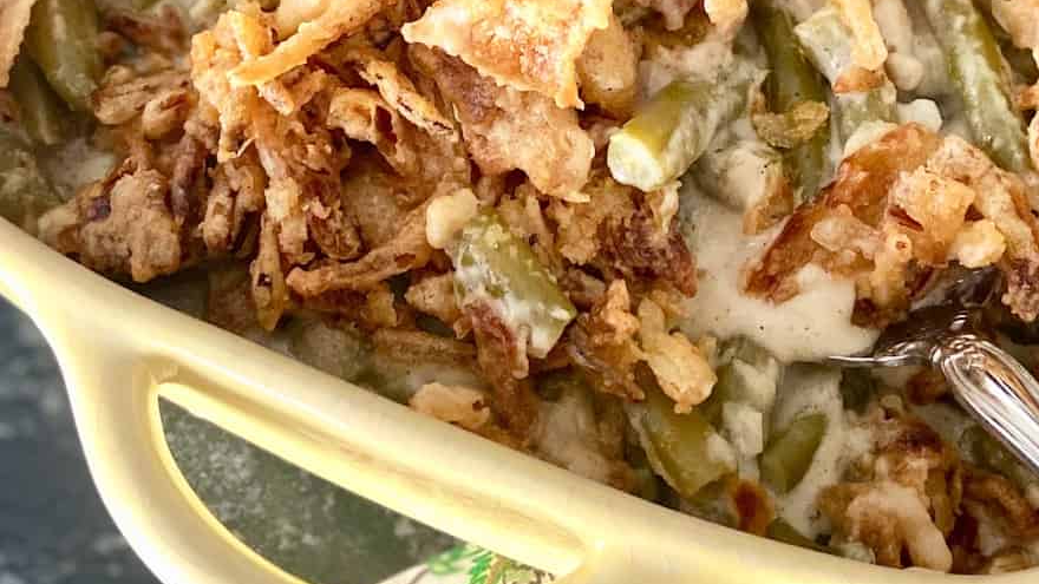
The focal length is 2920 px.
| depth reading for the crispy fried onion @ (518, 19) | 49.7 cm |
| depth at the spot at pixel (703, 557) | 46.5 cm |
| camera range to the spot at pixel (934, 214) | 49.7 cm |
| the spot at pixel (733, 387) distance from viewpoint | 50.2 cm |
| the spot at pixel (131, 30) distance from lens | 53.4 cm |
